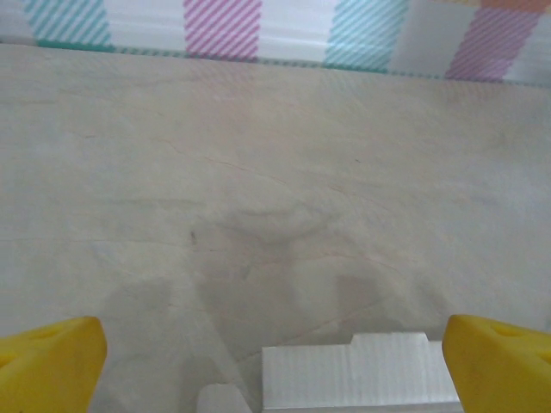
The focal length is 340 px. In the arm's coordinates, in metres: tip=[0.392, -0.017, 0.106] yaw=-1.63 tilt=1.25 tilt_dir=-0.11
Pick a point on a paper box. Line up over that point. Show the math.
Paper box: at (352, 379)
Going straight down, the gripper lands: below the image
Gap right in the image: about 0.051 m
Gap up in the image: about 0.018 m
Image right, in the arm's axes = (cos(yaw), sin(yaw)) = (cos(-1.63), sin(-1.63)) = (-0.059, -0.998)
Image up, in the arm's axes = (-sin(yaw), cos(yaw)) = (0.998, -0.059)
Move = gap right * image right + gap up * image up = 0.051 * (-0.059, -0.998) + 0.018 * (0.998, -0.059) = (0.015, -0.052) m
New position = tip + move = (0.392, -0.017) + (0.015, -0.052) = (0.407, -0.069) m
Distance to move = sqrt(0.015^2 + (-0.052)^2) = 0.054 m
Lined up to begin with (within 0.02 m)? 0.054 >= 0.02, so no
